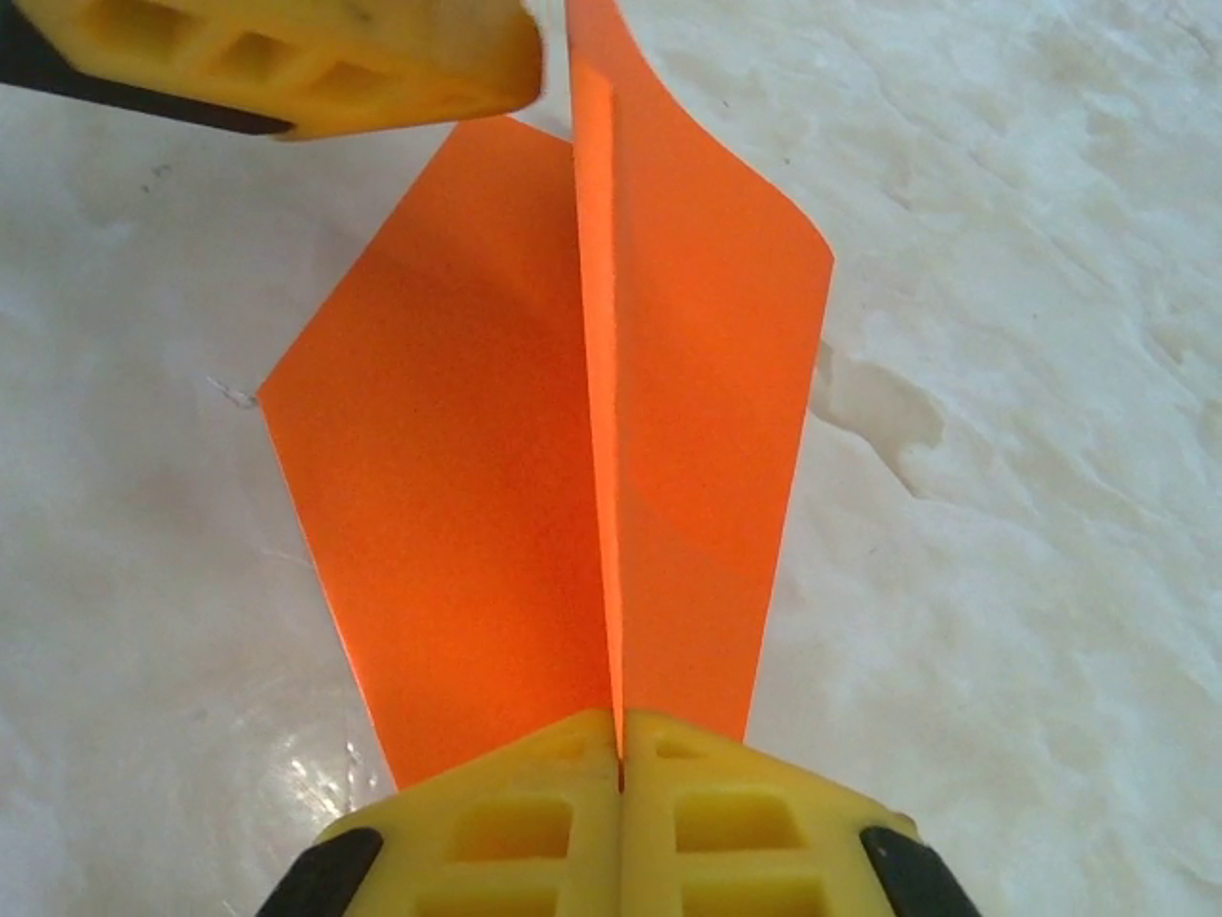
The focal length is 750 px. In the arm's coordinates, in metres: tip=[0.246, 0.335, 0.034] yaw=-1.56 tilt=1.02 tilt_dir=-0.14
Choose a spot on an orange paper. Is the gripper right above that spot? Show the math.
Orange paper: at (537, 419)
Where the gripper would land: (576, 783)
Error right in the image ~ -0.009 m
Error up in the image ~ 0.065 m
Image right, in the arm's axes = (cos(yaw), sin(yaw)) = (cos(-1.56), sin(-1.56)) = (0.011, -1.000)
Image up, in the arm's axes = (-sin(yaw), cos(yaw)) = (1.000, 0.011)
Move = error right * image right + error up * image up = -0.009 * (0.011, -1.000) + 0.065 * (1.000, 0.011) = (0.065, 0.010) m
New position = tip + move = (0.246, 0.335) + (0.065, 0.010) = (0.311, 0.345) m
Length of the move = sqrt(0.065**2 + 0.010**2) = 0.066 m
Lined up (within 0.02 m)? 0.066 >= 0.02, so no
